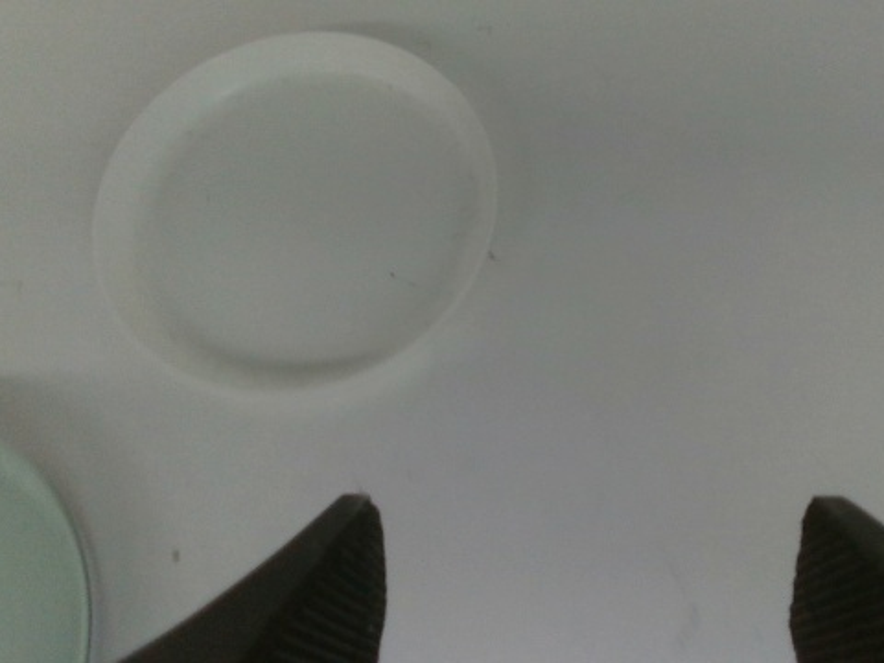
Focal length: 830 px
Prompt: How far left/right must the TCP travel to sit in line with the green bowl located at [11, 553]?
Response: 9.4 inches left

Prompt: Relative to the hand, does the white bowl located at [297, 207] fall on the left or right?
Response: left

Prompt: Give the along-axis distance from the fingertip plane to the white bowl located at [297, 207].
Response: ~11.9 inches

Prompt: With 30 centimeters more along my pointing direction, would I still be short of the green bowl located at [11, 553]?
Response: no

